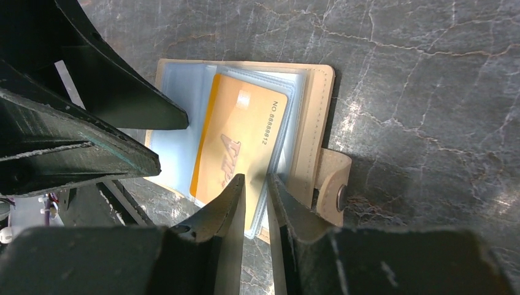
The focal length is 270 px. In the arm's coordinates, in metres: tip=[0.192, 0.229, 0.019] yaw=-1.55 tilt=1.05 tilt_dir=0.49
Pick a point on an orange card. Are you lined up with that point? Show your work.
Orange card: at (245, 135)
Where the gripper would land if lowered straight down: (260, 178)
Offset right in the image ≈ -0.010 m
Offset up in the image ≈ 0.024 m
Image right, in the arm's axes = (cos(yaw), sin(yaw)) = (cos(-1.55), sin(-1.55)) = (0.021, -1.000)
Image up, in the arm's axes = (-sin(yaw), cos(yaw)) = (1.000, 0.021)
Move = offset right × image right + offset up × image up = -0.010 × (0.021, -1.000) + 0.024 × (1.000, 0.021) = (0.024, 0.011) m
New position = tip + move = (0.192, 0.229) + (0.024, 0.011) = (0.216, 0.240) m
Distance to move = √(0.024² + 0.011²) = 0.026 m
Lined up (within 0.02 m)? 0.026 ≥ 0.02, so no
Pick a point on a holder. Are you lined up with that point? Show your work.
Holder: at (313, 123)
Where the gripper would land if lowered straight down: (260, 178)
Offset right in the image ≈ 0.032 m
Offset up in the image ≈ 0.029 m
Image right, in the arm's axes = (cos(yaw), sin(yaw)) = (cos(-1.55), sin(-1.55)) = (0.021, -1.000)
Image up, in the arm's axes = (-sin(yaw), cos(yaw)) = (1.000, 0.021)
Move = offset right × image right + offset up × image up = 0.032 × (0.021, -1.000) + 0.029 × (1.000, 0.021) = (0.030, -0.031) m
New position = tip + move = (0.192, 0.229) + (0.030, -0.031) = (0.222, 0.198) m
Distance to move = √(0.030² + (-0.031)²) = 0.043 m
Lined up (within 0.02 m)? 0.043 ≥ 0.02, so no
